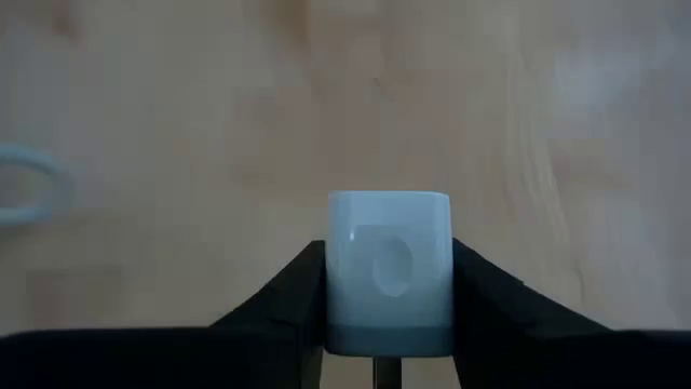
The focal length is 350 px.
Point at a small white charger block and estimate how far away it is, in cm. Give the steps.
Pixel: (390, 254)
Edge pixels: (389, 191), (389, 356)
Apparent size = 356 - 191 = 165 px
True size ≈ 3.8 cm
Distance = focal length * true size / apparent size = 350 * 3.8 / 165 = 8.1 cm
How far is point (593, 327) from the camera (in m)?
0.056
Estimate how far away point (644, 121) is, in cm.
20.8
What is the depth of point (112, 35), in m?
0.203
